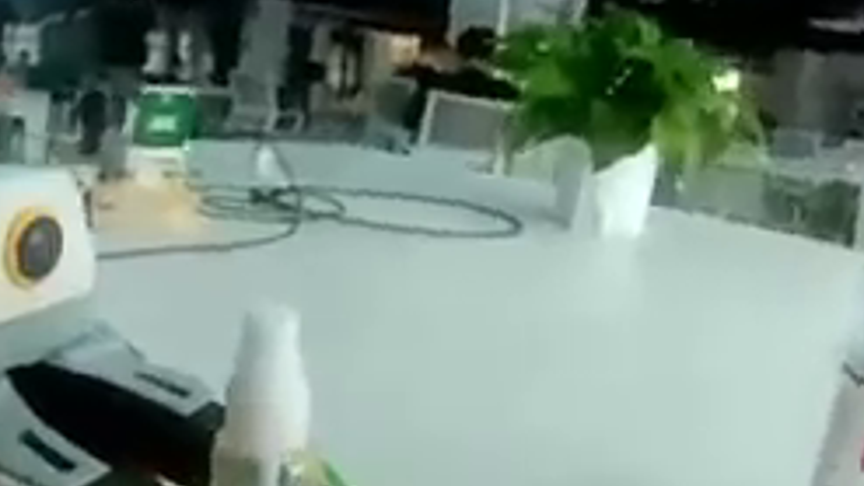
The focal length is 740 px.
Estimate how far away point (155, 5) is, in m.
5.22
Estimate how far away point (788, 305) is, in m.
0.67
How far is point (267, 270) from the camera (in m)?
0.64
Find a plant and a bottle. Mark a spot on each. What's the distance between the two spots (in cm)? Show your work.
Plant: pixel (610, 82), depth ~ 93.7 cm
Bottle: pixel (267, 484), depth ~ 18.8 cm
Gap in the image plane ~ 33.5 cm
Depth gap = 93.7 - 18.8 = 74.9 cm
Total distance = sqrt(gap in the image plane**2 + depth gap**2) = sqrt(33.5**2 + 74.9**2) = 82.1 cm
